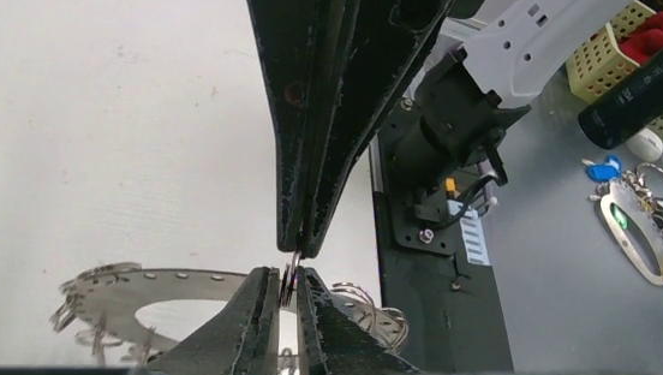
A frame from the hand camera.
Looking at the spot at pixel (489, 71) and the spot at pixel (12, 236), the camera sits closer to the spot at pixel (12, 236).
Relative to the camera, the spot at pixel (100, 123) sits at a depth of 432 millimetres.
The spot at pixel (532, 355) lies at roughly 500 millimetres from the camera.
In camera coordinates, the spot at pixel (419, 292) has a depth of 481 millimetres.
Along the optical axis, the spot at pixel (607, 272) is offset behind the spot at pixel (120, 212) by 214 millimetres.
